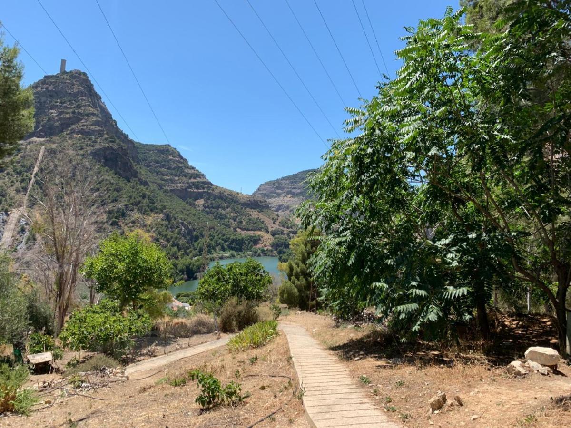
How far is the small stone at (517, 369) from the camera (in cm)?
542.2
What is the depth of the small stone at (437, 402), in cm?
455.5
